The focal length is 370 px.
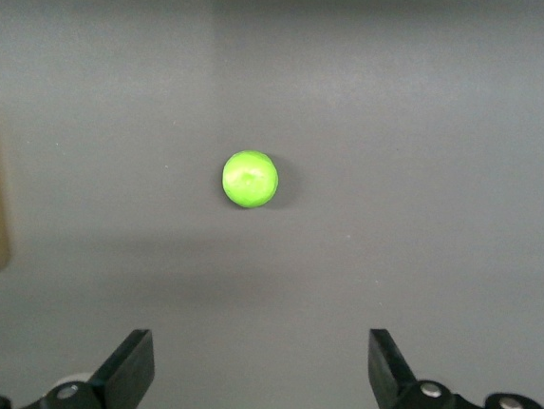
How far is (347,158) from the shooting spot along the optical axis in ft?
1.785

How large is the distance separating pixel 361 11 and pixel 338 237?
32.2cm

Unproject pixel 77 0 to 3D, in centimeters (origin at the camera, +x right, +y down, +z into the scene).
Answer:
(-27.0, -28.2, 51.5)

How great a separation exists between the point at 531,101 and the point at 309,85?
0.321m

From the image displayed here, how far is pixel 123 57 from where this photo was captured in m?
0.527

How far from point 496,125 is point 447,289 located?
0.854ft

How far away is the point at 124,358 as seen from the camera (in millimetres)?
125

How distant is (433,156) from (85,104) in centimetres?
51.6

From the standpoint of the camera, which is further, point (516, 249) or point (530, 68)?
point (516, 249)

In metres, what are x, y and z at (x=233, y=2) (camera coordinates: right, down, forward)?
(-0.054, -0.278, 0.510)

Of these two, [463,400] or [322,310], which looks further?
[322,310]

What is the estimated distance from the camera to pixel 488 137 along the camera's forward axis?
53.3cm

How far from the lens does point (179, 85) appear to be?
532 millimetres

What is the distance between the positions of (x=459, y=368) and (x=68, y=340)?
25.90 inches

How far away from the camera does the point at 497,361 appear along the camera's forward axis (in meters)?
0.597

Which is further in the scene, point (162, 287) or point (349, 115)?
point (162, 287)

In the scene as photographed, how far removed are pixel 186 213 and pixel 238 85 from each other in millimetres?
206

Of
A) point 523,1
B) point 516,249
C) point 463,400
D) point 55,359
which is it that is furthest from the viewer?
point 55,359

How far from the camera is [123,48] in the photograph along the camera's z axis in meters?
0.525

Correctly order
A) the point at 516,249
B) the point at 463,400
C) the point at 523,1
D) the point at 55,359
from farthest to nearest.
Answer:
1. the point at 55,359
2. the point at 516,249
3. the point at 523,1
4. the point at 463,400

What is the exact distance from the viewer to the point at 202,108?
537 mm

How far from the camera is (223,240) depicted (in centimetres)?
57.2

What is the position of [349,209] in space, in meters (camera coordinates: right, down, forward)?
(0.118, 0.008, 0.558)
